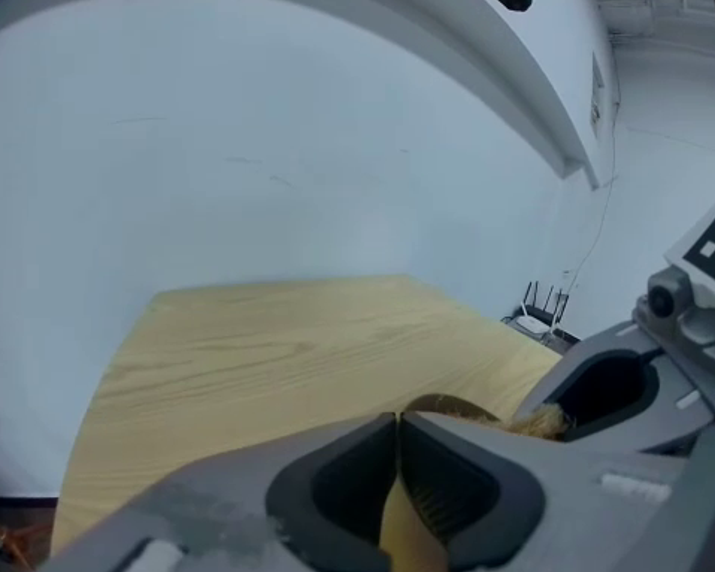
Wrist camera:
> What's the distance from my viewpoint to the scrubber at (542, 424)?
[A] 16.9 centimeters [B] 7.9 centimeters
[B] 7.9 centimeters
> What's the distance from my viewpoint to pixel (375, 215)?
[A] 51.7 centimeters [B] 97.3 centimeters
[A] 51.7 centimeters
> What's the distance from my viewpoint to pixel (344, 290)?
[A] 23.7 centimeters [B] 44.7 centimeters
[B] 44.7 centimeters
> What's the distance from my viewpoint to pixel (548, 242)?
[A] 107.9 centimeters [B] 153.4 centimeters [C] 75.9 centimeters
[A] 107.9 centimeters
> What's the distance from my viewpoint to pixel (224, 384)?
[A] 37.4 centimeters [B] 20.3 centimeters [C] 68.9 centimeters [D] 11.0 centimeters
[B] 20.3 centimeters
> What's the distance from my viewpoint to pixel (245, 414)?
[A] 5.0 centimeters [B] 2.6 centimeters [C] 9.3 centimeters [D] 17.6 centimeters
[D] 17.6 centimeters
